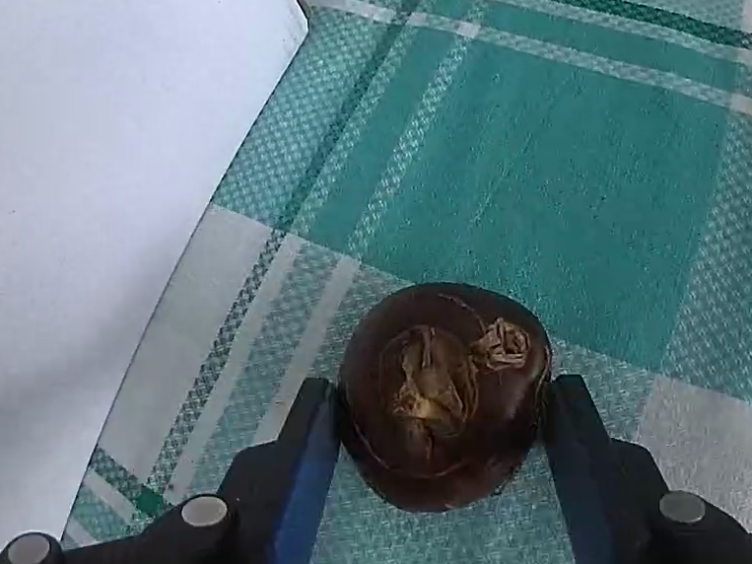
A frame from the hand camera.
### Does the dark brown round fruit at x=443, y=366 surpass 7.5 cm in width?
No.

